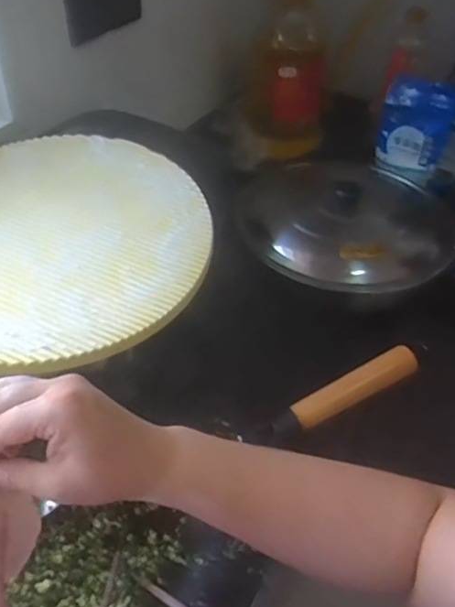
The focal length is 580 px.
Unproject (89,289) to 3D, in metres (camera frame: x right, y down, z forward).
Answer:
(-0.150, -0.015, 0.628)

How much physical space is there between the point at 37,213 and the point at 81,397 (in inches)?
18.02

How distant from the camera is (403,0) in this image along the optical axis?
106.0 cm

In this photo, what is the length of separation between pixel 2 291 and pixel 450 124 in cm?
82.7

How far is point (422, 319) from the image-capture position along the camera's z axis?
97.4cm

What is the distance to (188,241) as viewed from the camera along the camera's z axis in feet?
2.221

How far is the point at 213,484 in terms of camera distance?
1.155ft

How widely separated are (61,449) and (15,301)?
0.329 metres

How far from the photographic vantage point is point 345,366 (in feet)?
3.440

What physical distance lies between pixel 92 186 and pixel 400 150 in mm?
588

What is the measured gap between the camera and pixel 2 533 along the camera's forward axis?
12.50 inches

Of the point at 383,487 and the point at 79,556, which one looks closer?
the point at 383,487

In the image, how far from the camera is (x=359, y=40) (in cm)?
115.6

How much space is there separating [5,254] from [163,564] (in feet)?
1.247

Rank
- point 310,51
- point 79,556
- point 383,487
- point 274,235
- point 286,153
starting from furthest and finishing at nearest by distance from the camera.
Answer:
point 286,153 → point 310,51 → point 274,235 → point 79,556 → point 383,487

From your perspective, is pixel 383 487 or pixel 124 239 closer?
pixel 383 487

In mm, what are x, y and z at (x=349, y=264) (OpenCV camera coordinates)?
(175, -57, 840)

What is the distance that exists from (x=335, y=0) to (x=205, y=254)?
0.770 meters

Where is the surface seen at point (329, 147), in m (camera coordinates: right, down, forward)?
(0.228, -0.350, 1.307)

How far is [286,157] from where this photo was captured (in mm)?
1344

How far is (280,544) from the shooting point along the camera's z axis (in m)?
0.371

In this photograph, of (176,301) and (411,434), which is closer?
(176,301)

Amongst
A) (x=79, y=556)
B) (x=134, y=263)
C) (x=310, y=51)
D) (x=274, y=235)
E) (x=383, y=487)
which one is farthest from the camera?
(x=310, y=51)
